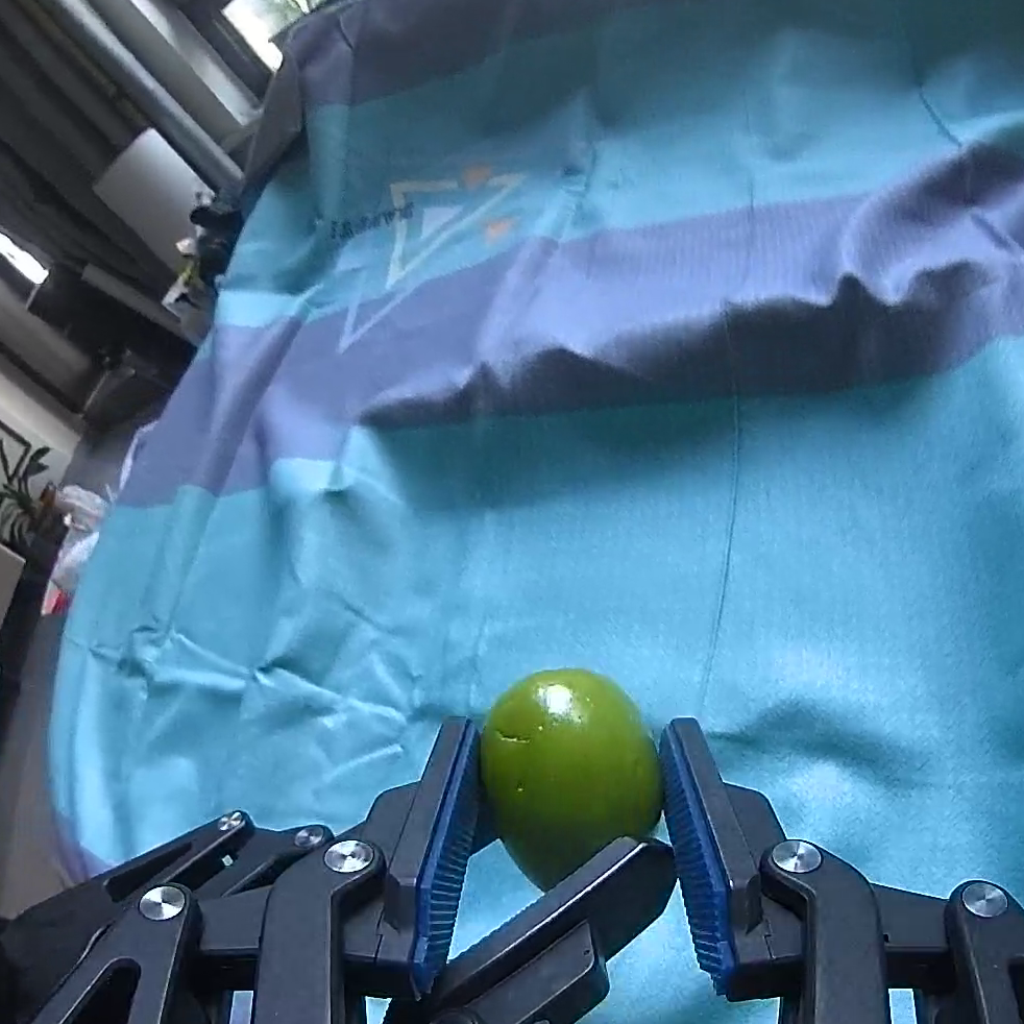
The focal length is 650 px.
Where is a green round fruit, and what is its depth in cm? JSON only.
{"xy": [569, 774], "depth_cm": 10.5}
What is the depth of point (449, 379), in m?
0.280
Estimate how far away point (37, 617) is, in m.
1.499
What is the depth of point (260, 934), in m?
0.061
